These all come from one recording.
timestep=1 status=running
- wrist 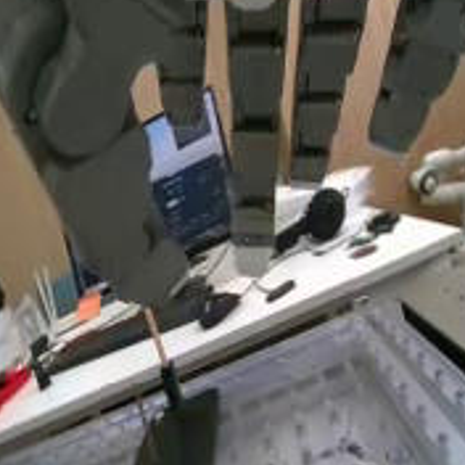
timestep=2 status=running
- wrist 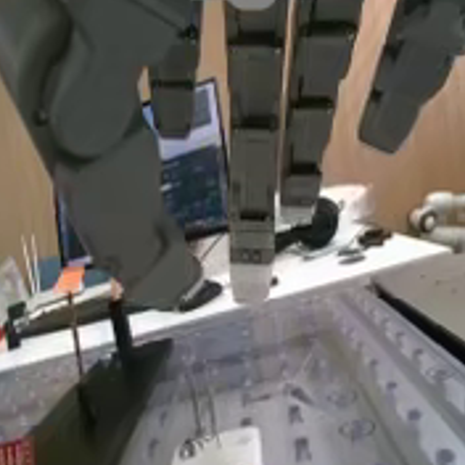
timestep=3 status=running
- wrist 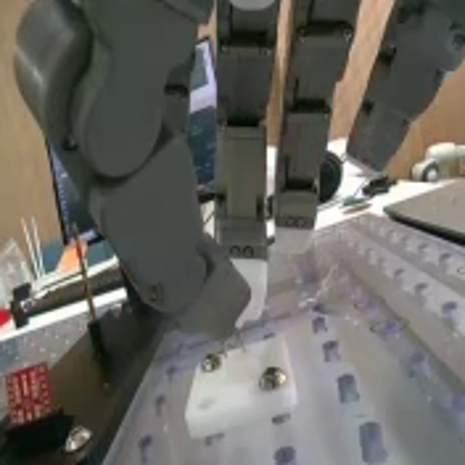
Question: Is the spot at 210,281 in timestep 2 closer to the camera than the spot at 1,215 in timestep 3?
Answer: yes

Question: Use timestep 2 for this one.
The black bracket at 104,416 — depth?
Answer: 20.8 cm

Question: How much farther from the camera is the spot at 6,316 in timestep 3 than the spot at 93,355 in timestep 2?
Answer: 56.4 cm

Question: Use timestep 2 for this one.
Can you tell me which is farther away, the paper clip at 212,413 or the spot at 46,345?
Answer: the spot at 46,345

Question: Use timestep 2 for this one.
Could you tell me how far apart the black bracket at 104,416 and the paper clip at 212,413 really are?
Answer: 6.5 cm

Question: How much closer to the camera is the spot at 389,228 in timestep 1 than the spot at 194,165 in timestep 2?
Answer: 18.6 cm

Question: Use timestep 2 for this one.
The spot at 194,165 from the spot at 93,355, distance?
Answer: 68.7 cm

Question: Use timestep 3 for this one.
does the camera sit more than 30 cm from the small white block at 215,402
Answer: no

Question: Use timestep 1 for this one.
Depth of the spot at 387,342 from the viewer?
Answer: 30.3 cm

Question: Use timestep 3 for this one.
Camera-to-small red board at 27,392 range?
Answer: 14.7 cm

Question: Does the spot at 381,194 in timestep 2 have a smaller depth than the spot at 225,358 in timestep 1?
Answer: no

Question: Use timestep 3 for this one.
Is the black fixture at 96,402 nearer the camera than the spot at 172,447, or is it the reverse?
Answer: the spot at 172,447

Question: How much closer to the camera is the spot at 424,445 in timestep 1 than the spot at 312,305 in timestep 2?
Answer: 12.6 cm

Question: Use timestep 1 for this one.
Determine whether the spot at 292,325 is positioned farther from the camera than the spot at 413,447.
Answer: yes

